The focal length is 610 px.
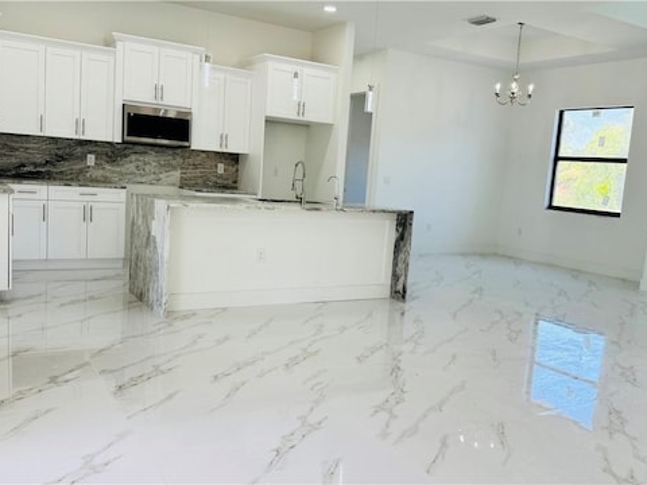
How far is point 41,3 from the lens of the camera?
6210mm

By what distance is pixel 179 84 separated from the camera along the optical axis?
262 inches

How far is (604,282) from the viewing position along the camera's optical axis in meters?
7.91

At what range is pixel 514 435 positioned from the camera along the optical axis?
9.81ft

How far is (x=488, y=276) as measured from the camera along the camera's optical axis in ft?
25.3

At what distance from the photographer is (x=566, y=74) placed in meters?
9.02

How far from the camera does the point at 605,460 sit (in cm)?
279

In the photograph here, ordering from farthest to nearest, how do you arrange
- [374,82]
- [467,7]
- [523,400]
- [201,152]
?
1. [374,82]
2. [201,152]
3. [467,7]
4. [523,400]

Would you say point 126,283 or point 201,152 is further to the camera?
point 201,152

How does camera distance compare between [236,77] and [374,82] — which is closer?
[236,77]

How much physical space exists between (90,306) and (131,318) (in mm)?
519

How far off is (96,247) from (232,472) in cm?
445

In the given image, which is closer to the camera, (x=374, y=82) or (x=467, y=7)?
(x=467, y=7)

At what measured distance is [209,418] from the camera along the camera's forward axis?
9.72 ft

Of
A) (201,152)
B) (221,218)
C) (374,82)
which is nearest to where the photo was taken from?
(221,218)

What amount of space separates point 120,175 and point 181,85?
1241mm

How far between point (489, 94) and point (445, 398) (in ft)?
23.7

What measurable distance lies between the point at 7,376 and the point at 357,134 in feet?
26.6

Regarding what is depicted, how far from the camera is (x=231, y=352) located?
3.99 metres

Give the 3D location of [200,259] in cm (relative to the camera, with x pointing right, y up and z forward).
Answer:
(-101, -14, 505)

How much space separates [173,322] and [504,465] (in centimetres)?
276

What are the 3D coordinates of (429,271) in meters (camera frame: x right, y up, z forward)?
(1.34, -0.37, 7.77)

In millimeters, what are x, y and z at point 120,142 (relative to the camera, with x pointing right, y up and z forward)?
(-2152, 1065, 6530)
